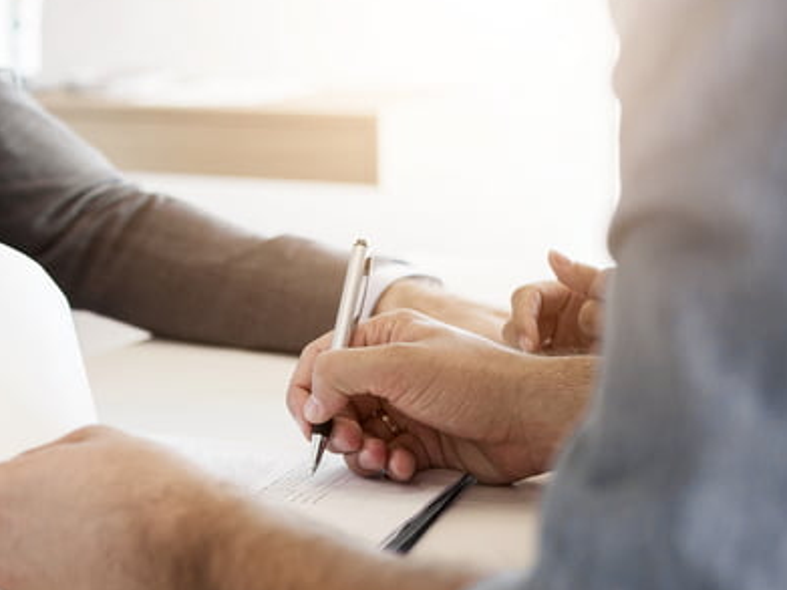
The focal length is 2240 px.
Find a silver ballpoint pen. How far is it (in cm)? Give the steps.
Pixel: (343, 331)
Opposite edges: (312, 474), (365, 240)
Apparent size = √((365 - 312)² + (474 - 240)²) = 240 px
True size ≈ 13.8 cm
Depth = focal length × true size / apparent size = 2240 × 13.8 / 240 = 128.8 cm
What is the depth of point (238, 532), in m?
0.973
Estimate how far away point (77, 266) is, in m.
1.746
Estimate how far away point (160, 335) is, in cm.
168.6
